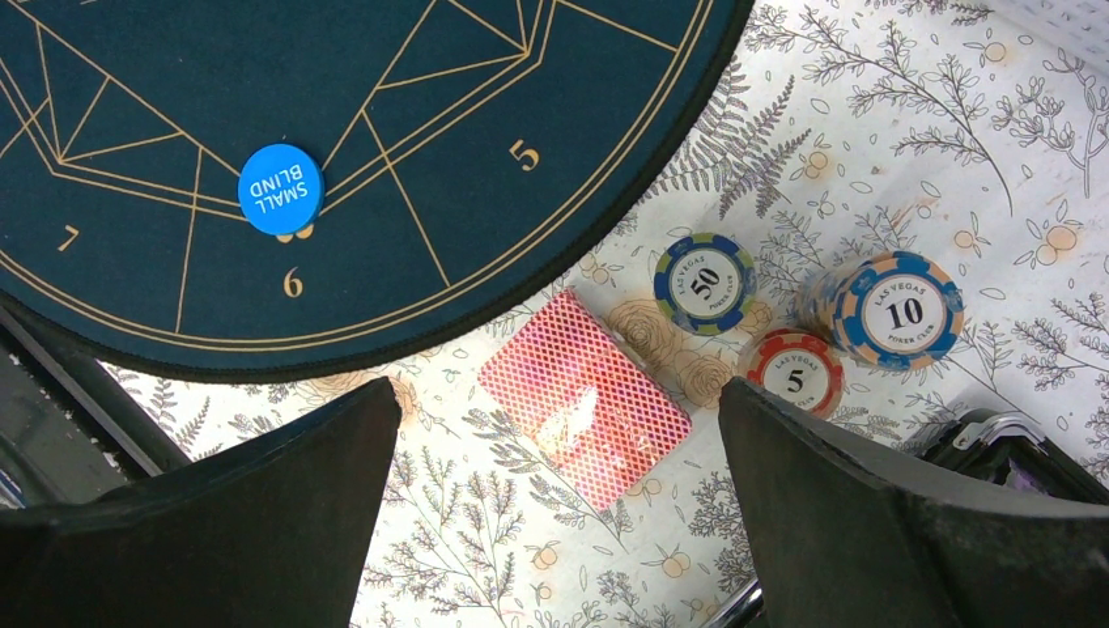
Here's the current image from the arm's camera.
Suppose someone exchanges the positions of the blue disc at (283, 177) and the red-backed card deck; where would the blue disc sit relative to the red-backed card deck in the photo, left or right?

Right.

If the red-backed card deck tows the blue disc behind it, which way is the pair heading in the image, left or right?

Right.

